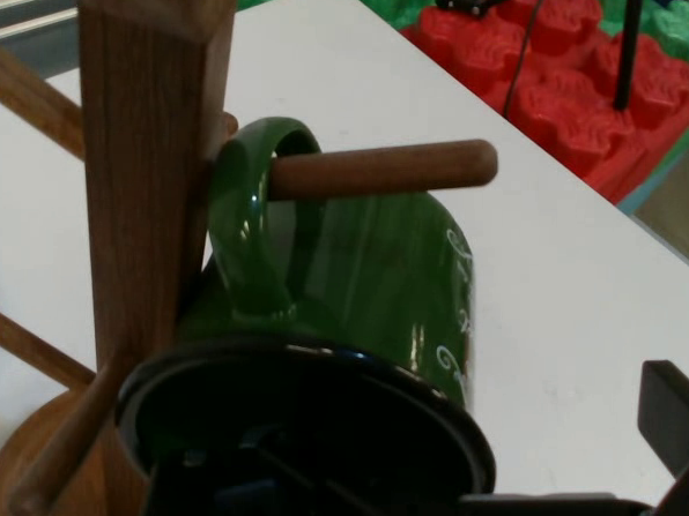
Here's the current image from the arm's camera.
What distance is the point at [98, 408] from the camera at, in inches? No need to be exact. -> 7 inches.
which of the point located at [145, 161] and the point at [629, 390] does the camera see from farther away -> The point at [629, 390].
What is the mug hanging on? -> A peg of the wooden rack
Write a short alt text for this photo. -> A green mug with a dark rim hangs by its handle from a wooden rack over a white surface.
Is the point at [394, 133] further back in the scene than the point at [4, 234]? Answer yes or no. -> Yes.
Does the camera see the point at [352, 309] at a greater distance than the point at [672, 143]? Answer yes or no. -> No.
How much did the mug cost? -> The photo doesn't show what the mug cost, so I can't tell.
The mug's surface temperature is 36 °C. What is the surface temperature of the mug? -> 36 °C
